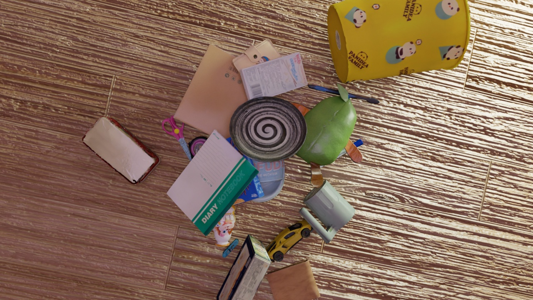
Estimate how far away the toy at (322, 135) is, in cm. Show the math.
Edges: (291, 102), (323, 179)
True size ≈ 20.3 cm
Apparent size = √((323 − 291)² + (179 − 102)²) = 83 px
Focal length ≈ 380 px
Depth = focal length × true size ÷ apparent size = 380 × 20.3 ÷ 83 = 92.9 cm
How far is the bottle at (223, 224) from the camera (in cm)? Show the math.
Edges: (232, 205), (221, 246)
True size ≈ 10.4 cm
Apparent size = √((232 − 221)² + (246 − 205)²) = 42 px
Depth = focal length × true size ÷ apparent size = 380 × 10.4 ÷ 42 = 94.1 cm
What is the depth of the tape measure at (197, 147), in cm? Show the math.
Edges: (206, 137), (191, 157)
True size ≈ 6.4 cm
Apparent size = √((206 − 191)² + (157 − 137)²) = 25 px
Depth = focal length × true size ÷ apparent size = 380 × 6.4 ÷ 25 = 97.3 cm
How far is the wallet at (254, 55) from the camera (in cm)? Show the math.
Edges: (233, 64), (275, 47)
True size ≈ 11.2 cm
Apparent size = √((275 − 233)² + (64 − 47)²) = 45 px
Depth = focal length × true size ÷ apparent size = 380 × 11.2 ÷ 45 = 94.6 cm
